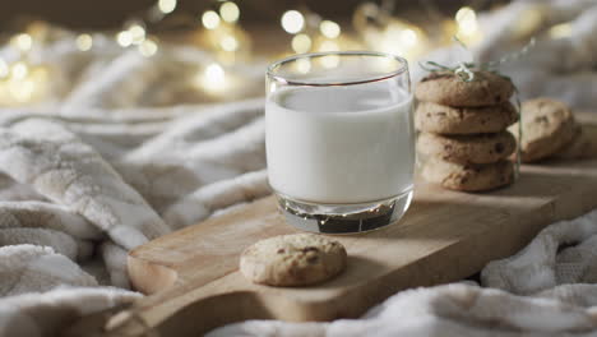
Input: is the stack of cookie further away than 10 inches from cam
Return a boolean.
Output: true
Input: Depth reading at the glass base, in inches?
Output: 26.1 inches
Input: depth from camera for the cookie on board at pixel (292, 259)
Measure in inches.
Output: 23.6 inches
Input: Please report the distance between the lens and the glass of milk at pixel (339, 139). Measure in inches.
Output: 25.3 inches
